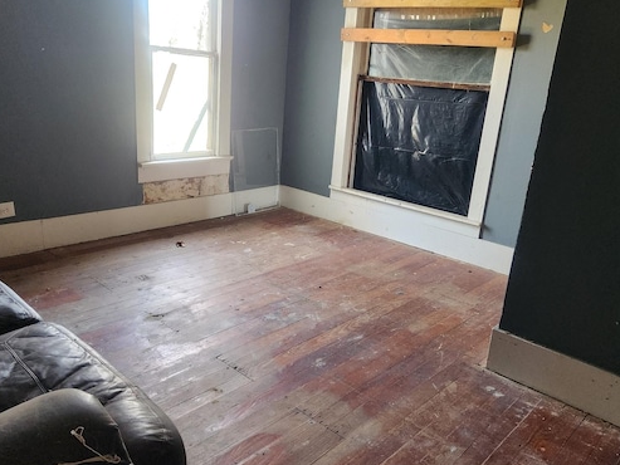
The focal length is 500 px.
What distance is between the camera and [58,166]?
332cm

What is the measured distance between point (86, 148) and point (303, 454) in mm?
2632

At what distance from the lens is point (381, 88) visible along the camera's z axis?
156 inches

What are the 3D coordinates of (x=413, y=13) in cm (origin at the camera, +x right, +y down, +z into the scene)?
(75, -160, 368)

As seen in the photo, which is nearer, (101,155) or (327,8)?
(101,155)

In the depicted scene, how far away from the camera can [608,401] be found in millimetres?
1969

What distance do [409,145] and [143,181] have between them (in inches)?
79.9

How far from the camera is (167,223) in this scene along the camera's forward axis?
4019 mm

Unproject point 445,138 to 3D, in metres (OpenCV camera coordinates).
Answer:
(0.99, -0.68, 3.66)

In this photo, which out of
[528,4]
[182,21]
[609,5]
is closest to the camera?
[609,5]

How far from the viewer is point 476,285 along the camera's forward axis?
3.26m

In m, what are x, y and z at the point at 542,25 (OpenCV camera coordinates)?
(1.43, -1.27, 3.09)

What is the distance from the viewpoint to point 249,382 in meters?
2.09

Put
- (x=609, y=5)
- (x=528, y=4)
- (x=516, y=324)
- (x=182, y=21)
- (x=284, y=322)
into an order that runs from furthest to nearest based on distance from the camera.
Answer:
1. (x=182, y=21)
2. (x=528, y=4)
3. (x=284, y=322)
4. (x=516, y=324)
5. (x=609, y=5)

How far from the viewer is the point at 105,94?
341cm

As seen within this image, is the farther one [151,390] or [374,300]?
[374,300]

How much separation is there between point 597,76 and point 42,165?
3.12 metres

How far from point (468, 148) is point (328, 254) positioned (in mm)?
1242

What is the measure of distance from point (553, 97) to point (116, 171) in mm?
2874

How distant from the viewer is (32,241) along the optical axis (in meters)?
3.30

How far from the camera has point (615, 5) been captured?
1750 millimetres

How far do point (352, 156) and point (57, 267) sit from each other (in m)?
2.40

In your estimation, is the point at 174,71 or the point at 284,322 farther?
the point at 174,71
